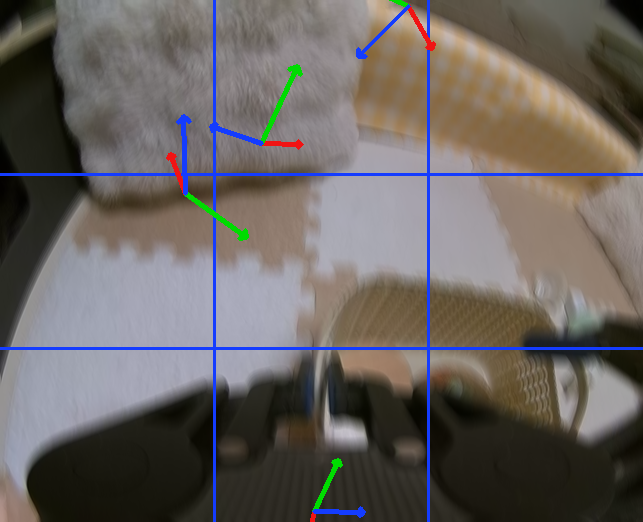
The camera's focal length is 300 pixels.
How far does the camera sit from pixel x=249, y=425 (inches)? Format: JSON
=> {"value_in": 2.7}
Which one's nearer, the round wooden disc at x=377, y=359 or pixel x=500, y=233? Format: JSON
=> {"value": "round wooden disc at x=377, y=359"}
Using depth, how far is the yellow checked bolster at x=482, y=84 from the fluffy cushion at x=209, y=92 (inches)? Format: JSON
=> {"value_in": 15.1}
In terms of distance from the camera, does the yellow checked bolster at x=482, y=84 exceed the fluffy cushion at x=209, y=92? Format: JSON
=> {"value": true}
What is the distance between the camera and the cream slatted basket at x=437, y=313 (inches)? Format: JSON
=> {"value_in": 8.4}
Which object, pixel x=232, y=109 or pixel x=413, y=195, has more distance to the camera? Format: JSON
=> {"value": "pixel x=413, y=195"}
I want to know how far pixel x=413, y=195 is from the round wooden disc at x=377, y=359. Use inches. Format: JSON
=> {"value_in": 9.9}
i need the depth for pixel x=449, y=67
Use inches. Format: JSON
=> {"value_in": 12.4}
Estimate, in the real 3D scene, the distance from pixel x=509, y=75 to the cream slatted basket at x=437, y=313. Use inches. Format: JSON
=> {"value_in": 16.1}
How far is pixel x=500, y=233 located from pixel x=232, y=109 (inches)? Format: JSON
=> {"value_in": 15.3}
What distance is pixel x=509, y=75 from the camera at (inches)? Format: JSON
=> {"value_in": 11.7}
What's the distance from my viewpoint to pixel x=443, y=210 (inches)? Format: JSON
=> {"value_in": 15.0}
